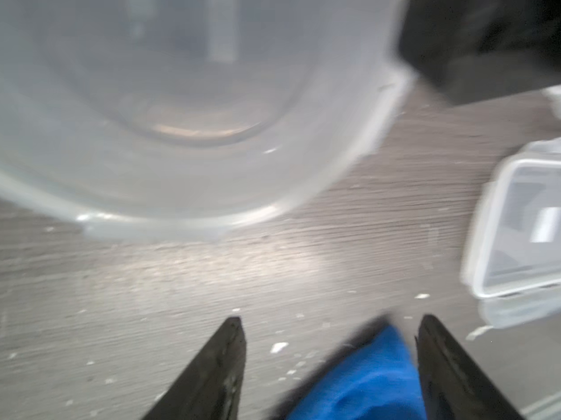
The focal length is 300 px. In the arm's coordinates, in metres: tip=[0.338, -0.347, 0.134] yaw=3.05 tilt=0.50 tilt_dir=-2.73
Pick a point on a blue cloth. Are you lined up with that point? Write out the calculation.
Blue cloth: pixel (364, 404)
Going straight down, the gripper lands at: (248, 210)
Gap right in the picture ≈ 0.083 m
Gap up in the picture ≈ -0.173 m
Picture right, in the arm's axes = (cos(yaw), sin(yaw)) = (cos(3.05), sin(3.05)) = (-0.996, 0.091)
Picture up, in the arm's axes = (-sin(yaw), cos(yaw)) = (-0.091, -0.996)
Move = gap right · picture right + gap up · picture up = 0.083 · (-0.996, 0.091) + (-0.173) · (-0.091, -0.996) = (-0.067, 0.180) m
Goal = tip + move = (0.338, -0.347) + (-0.067, 0.180) = (0.271, -0.167) m
Distance to move = √((-0.067)² + 0.180²) = 0.192 m
Lined up (within 0.02 m)? 0.192 ≥ 0.02, so no
